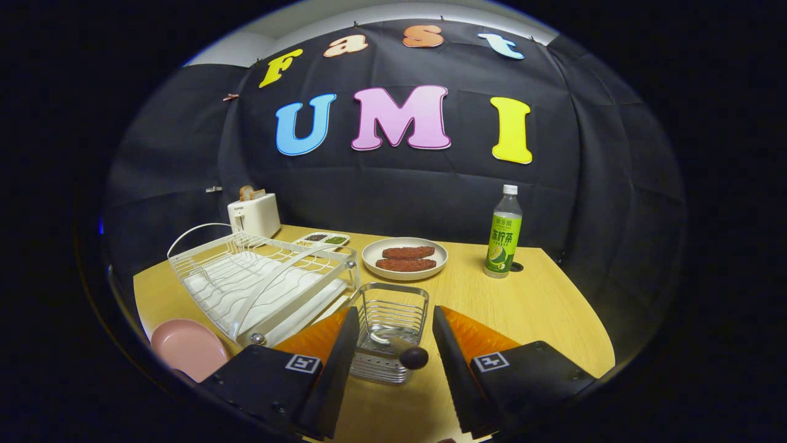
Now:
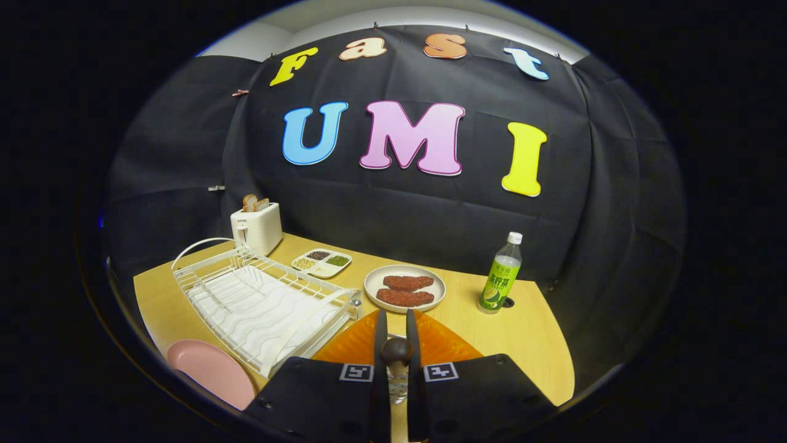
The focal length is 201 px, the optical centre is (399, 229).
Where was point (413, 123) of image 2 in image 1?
[399, 105]
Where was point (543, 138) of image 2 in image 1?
[527, 109]
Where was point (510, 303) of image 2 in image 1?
[519, 267]
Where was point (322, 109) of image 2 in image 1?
[312, 102]
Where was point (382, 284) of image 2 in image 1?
[381, 256]
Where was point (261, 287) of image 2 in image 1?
[255, 267]
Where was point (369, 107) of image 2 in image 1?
[356, 95]
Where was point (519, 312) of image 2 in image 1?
[530, 277]
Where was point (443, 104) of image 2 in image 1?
[426, 86]
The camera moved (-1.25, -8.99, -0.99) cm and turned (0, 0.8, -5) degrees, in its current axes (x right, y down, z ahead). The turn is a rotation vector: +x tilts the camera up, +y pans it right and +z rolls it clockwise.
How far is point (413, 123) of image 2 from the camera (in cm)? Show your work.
Same point in image 1: (399, 105)
Lens distortion: too large to triangulate
Depth by eye ~ 59.4 cm
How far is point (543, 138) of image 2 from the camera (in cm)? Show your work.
Same point in image 1: (527, 109)
Lens distortion: too large to triangulate
Depth by eye ~ 52.5 cm
